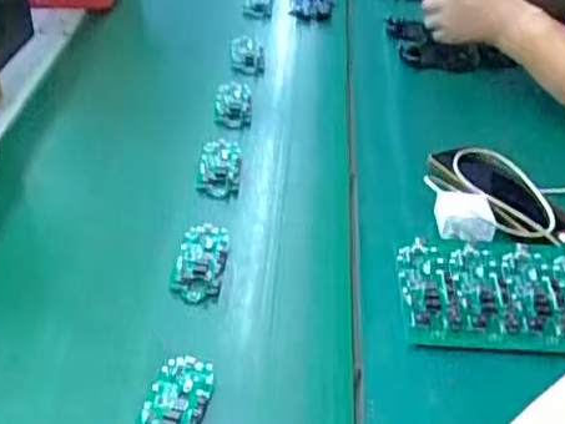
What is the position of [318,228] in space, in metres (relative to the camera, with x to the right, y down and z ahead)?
(0.037, 0.017, 0.741)

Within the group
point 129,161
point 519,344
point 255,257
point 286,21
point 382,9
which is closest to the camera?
point 519,344

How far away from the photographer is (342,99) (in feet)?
3.21

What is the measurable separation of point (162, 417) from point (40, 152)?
359 millimetres

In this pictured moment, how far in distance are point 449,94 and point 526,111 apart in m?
0.10

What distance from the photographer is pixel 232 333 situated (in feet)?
2.07

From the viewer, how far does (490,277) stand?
2.141ft

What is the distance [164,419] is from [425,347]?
0.22m

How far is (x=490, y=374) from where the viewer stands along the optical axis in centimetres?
58.4

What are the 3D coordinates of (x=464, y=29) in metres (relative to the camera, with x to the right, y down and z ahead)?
(0.254, -0.255, 1.017)

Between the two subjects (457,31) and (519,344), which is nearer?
(519,344)

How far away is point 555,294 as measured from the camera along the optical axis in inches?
25.49

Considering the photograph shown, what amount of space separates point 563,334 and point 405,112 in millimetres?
440

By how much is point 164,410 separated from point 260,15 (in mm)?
636

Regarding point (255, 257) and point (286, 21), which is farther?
point (286, 21)

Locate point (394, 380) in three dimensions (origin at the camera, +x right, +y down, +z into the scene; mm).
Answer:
(88, 133, 572)

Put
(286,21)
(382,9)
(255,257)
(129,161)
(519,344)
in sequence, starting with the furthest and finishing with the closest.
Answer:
(382,9) → (286,21) → (129,161) → (255,257) → (519,344)

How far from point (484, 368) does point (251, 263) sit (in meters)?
0.23

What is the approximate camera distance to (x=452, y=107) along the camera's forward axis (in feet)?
3.16

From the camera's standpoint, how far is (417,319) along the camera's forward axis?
2.010 feet

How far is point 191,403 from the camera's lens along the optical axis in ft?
1.77

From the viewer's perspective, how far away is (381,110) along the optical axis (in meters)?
0.99

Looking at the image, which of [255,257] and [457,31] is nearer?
[255,257]
